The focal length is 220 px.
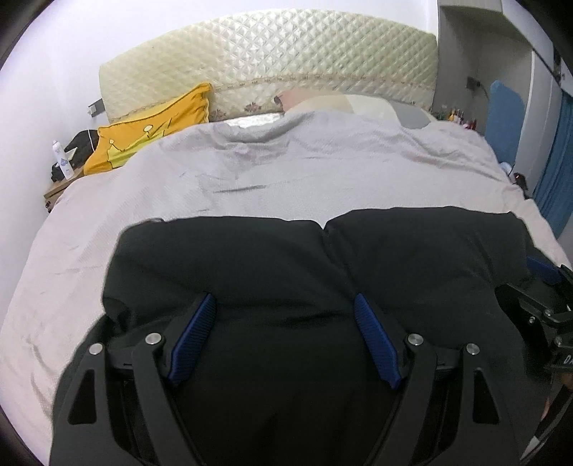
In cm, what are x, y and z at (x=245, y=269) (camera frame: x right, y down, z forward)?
(-2.1, 1.8, 11.7)

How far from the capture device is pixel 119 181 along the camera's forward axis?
1.357 feet

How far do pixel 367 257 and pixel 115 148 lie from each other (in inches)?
36.10

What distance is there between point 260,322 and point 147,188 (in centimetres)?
40.7

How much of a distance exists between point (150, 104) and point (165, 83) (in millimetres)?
124

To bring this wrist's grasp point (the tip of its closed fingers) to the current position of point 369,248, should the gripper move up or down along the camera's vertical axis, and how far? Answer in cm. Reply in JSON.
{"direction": "up", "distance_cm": 2.7}

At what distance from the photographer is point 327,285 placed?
0.381 feet

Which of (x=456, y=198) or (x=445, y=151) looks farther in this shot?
(x=445, y=151)

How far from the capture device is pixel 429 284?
0.105 m

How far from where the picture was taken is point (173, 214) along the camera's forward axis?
342mm

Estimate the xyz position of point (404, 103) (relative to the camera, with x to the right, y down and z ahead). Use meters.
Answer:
(0.596, -0.659, 0.822)

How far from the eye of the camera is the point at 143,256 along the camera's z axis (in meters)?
0.121

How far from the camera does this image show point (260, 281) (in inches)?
4.50

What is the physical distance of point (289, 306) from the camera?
111 mm

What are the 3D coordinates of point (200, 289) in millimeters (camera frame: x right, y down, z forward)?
(-47, 30, 116)

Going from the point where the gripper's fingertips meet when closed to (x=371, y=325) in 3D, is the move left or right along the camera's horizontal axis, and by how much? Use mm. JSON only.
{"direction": "right", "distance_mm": 40}

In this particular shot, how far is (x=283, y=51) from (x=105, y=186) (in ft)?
2.719

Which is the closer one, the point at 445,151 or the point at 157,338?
the point at 157,338

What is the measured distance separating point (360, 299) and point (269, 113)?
0.946m

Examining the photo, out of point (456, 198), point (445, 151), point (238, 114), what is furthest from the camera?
point (238, 114)

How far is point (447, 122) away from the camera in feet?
1.811

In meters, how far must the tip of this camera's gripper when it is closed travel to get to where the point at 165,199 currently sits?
0.336

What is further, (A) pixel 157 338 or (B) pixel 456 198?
(B) pixel 456 198

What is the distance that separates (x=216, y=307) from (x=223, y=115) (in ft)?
3.120

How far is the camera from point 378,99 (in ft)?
2.108

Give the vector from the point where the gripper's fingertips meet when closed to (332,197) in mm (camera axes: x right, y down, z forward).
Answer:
(83, -101, 242)

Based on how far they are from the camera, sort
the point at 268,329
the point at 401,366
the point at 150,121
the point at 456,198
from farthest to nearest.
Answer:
the point at 150,121, the point at 456,198, the point at 268,329, the point at 401,366
